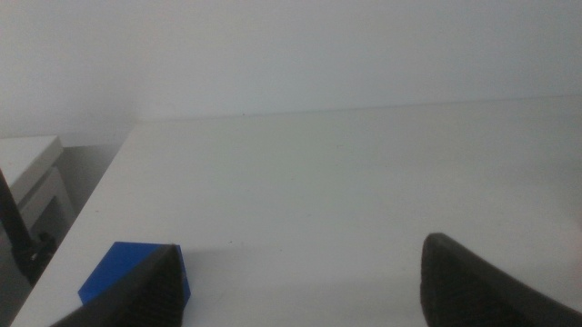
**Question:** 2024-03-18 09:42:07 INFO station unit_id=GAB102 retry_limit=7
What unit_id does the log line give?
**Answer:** GAB102

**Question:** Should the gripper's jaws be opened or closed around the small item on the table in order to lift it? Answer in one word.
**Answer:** Closed

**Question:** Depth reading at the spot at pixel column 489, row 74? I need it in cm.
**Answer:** 62.6

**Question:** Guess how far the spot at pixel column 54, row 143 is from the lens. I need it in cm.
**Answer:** 60.1

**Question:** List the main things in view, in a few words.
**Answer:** White table, blue block, dark gripper fingers, pale wall

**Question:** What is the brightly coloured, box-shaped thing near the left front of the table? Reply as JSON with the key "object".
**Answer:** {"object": "blue block"}

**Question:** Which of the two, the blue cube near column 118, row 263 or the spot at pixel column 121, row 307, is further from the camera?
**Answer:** blue cube near column 118, row 263

